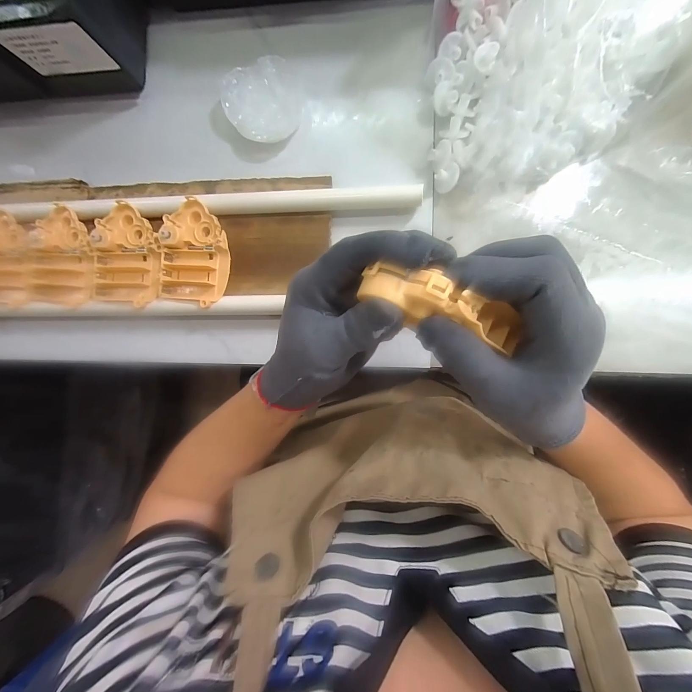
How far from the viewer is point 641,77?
0.888 feet

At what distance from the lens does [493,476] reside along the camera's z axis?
20.0cm

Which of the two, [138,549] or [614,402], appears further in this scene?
[614,402]

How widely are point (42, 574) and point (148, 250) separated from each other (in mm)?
801

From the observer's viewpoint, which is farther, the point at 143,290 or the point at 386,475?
the point at 143,290

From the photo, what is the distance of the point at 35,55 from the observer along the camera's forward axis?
312 mm

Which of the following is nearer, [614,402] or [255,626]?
[255,626]

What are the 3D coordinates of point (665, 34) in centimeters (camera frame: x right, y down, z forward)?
(25.6, -25.0, 25.7)

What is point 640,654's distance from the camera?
0.145 metres

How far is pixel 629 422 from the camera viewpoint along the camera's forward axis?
45.0cm

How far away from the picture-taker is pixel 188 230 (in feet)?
1.062

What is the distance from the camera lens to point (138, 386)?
85.9cm

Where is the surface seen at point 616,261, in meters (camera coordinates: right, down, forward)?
(0.259, -0.080, 0.306)

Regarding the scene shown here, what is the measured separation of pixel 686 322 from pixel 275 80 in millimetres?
467

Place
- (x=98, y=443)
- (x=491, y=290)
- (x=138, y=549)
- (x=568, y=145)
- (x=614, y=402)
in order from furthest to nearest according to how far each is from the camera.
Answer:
1. (x=98, y=443)
2. (x=614, y=402)
3. (x=568, y=145)
4. (x=138, y=549)
5. (x=491, y=290)

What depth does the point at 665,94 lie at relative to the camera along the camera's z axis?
0.910 ft

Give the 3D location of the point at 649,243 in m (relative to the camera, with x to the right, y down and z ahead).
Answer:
(0.286, -0.097, 0.302)

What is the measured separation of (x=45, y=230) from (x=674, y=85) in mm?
605

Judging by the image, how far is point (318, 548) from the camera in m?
0.184

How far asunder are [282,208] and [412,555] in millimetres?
323

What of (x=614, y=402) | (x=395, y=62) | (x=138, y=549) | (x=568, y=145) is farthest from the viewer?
(x=614, y=402)

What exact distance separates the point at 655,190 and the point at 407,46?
0.282 metres

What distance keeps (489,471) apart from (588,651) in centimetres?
8.5
